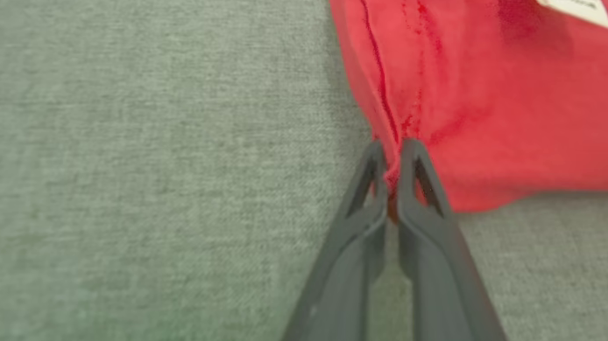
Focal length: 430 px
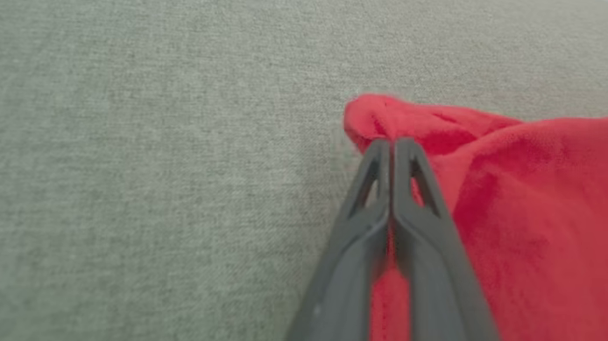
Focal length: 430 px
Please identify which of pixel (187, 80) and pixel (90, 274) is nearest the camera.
pixel (90, 274)

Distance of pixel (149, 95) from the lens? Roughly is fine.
151 mm

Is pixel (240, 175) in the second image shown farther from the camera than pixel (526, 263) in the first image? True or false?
true

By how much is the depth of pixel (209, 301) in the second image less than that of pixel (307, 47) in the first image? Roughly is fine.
25 mm

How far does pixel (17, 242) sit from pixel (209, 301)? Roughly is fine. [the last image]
48 mm

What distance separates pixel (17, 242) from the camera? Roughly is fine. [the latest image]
116 mm

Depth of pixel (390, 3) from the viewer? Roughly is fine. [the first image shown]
129 mm

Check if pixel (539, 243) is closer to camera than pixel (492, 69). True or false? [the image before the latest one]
true

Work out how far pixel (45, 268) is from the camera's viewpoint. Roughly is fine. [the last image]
114 mm

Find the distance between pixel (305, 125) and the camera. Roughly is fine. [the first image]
123 mm

